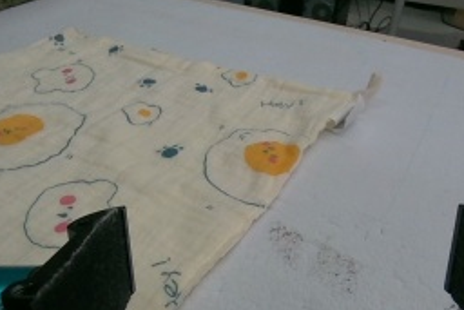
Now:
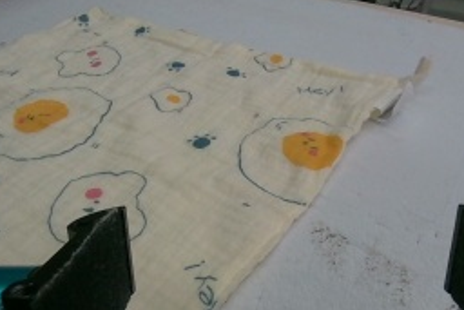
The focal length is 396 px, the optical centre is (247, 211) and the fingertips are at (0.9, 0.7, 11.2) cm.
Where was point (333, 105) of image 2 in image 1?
[293, 117]
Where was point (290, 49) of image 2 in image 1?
[255, 66]
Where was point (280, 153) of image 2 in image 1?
[242, 161]
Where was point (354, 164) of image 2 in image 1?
[310, 169]
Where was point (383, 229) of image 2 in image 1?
[334, 227]
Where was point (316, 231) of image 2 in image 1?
[273, 229]
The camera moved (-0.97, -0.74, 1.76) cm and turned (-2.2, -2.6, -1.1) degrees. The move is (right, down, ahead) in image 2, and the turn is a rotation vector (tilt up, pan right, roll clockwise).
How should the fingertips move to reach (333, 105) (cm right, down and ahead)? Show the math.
Match in image 1: (293, 117)
Lens distortion: small
Without the rotation = (293, 117) rotated by (2.2, 2.6, 1.1) degrees = (314, 101)
Shift in x = 314 − 333 = -19 px
Pixels from centre = 314 − 247 = 67 px
Depth = (focal length × move right − pixels from centre × move ahead) ÷ shift = (396 × (-0.97) − 67 × 1.76) ÷ (-19) = (-384.12 − 117.92) ÷ (-19) = -502.04 ÷ (-19) = 26.4 cm
Right of the camera = (x − centre x) × depth ÷ focal length = (333 − 247) × 26.4 ÷ 396 = 5.7 cm
Down from the camera = (y − centre y) × depth ÷ focal length = (105 − 211) × 26.4 ÷ 396 = -7.1 cm
Offset = (right, down, depth) − fingertips = (5.7, -7.1, 26.4) − (0.9, 0.7, 11.2) = (4.8, -7.8, 15.2) cm
Is that point where the fingertips would close? no
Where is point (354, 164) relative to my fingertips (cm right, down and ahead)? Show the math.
Match in image 1: (310, 169)
Lens distortion: small
Without the rotation = (310, 169) rotated by (2.2, 2.6, 1.1) degrees = (330, 155)
Shift in x = 330 − 354 = -24 px
Pixels from centre = 330 − 247 = 83 px
Depth = (focal length × move right − pixels from centre × move ahead) ÷ shift = (396 × (-0.97) − 83 × 1.76) ÷ (-24) = (-384.12 − 146.08) ÷ (-24) = -530.2 ÷ (-24) = 22.1 cm
Right of the camera = (x − centre x) × depth ÷ focal length = (354 − 247) × 22.1 ÷ 396 = 6.0 cm
Down from the camera = (y − centre y) × depth ÷ focal length = (164 − 211) × 22.1 ÷ 396 = -2.6 cm
Offset = (right, down, depth) − fingertips = (6.0, -2.6, 22.1) − (0.9, 0.7, 11.2) = (5.1, -3.3, 10.9) cm
Is that point where the fingertips would close? no
